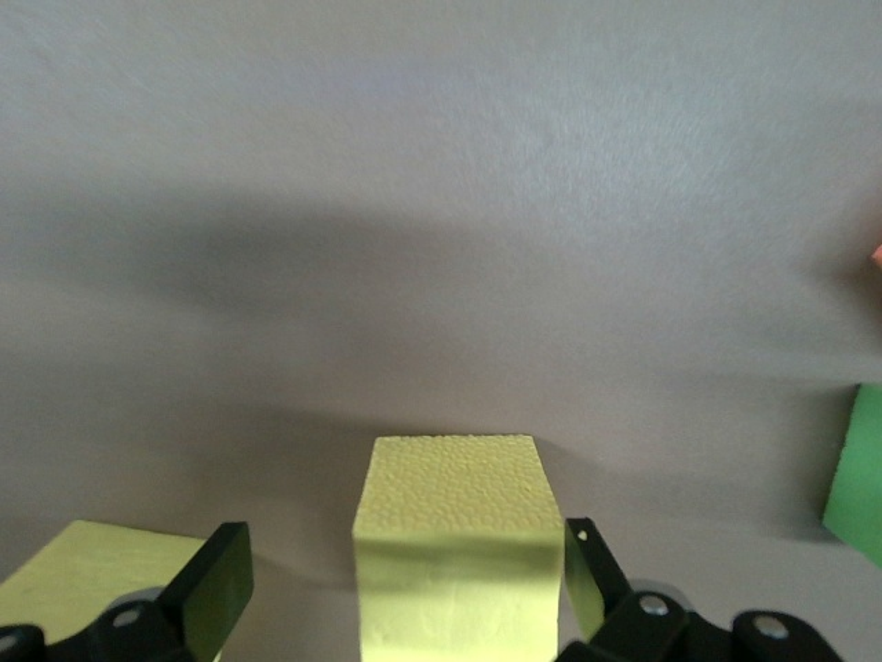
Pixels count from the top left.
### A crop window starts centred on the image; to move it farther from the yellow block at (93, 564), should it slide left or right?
right

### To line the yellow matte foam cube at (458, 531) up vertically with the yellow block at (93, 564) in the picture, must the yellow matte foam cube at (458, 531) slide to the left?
yes

